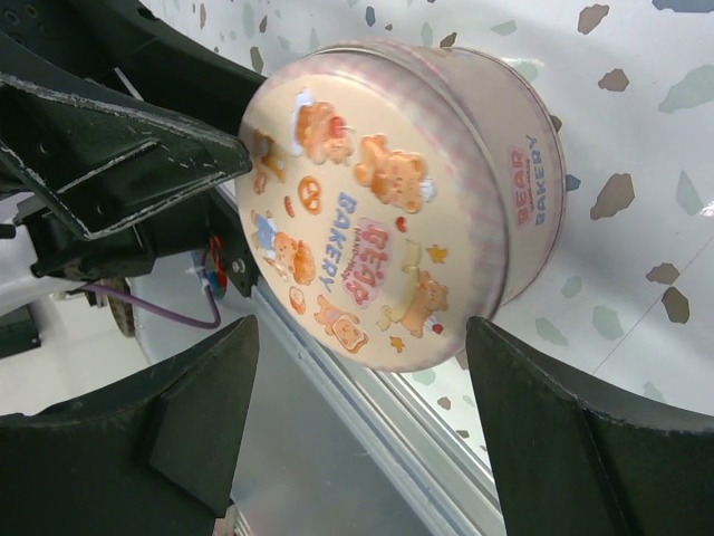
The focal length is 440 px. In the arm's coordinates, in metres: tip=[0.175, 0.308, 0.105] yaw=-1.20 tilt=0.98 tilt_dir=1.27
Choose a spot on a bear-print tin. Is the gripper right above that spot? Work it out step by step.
Bear-print tin: pixel (383, 211)
Where the gripper would land: (413, 307)
Offset right in the picture: about -0.010 m
Offset up in the picture: about 0.035 m
Picture right, in the arm's axes = (cos(yaw), sin(yaw)) = (cos(-1.20), sin(-1.20)) = (0.362, -0.932)
Picture up, in the arm's axes = (-sin(yaw), cos(yaw)) = (0.932, 0.362)
Move = offset right * picture right + offset up * picture up = -0.010 * (0.362, -0.932) + 0.035 * (0.932, 0.362) = (0.029, 0.022) m
Goal = tip + move = (0.175, 0.308) + (0.029, 0.022) = (0.204, 0.330) m
Distance to move = sqrt(0.029^2 + 0.022^2) = 0.036 m
Lined up (within 0.02 m)? 0.036 >= 0.02, so no
